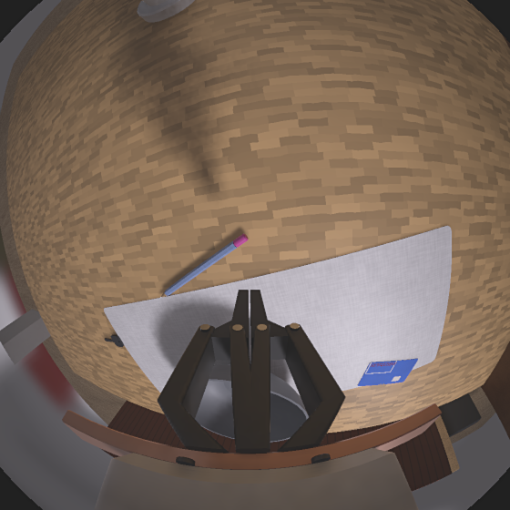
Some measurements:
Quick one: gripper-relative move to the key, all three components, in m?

Left 0.241 m, then down 0.163 m, then forward 0.118 m.

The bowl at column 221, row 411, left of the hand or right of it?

Left.

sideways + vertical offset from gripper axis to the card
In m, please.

Right 0.194 m, then down 0.156 m.

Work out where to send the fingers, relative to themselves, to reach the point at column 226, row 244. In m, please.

Left 0.022 m, then up 0.019 m, then forward 0.075 m.

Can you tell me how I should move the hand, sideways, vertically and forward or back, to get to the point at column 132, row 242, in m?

Left 0.143 m, then up 0.017 m, then forward 0.100 m.

